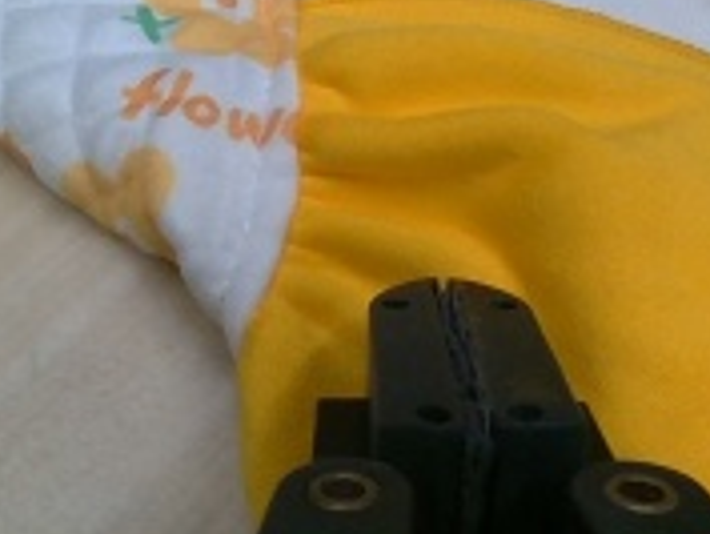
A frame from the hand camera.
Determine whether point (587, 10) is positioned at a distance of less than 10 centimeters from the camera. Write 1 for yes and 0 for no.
0
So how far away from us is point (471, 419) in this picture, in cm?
about 7.9 centimeters
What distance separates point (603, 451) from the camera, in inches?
about 3.2 inches
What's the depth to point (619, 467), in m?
about 0.073 meters
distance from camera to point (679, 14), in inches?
about 6.1 inches
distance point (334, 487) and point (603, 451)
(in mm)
about 27 millimeters
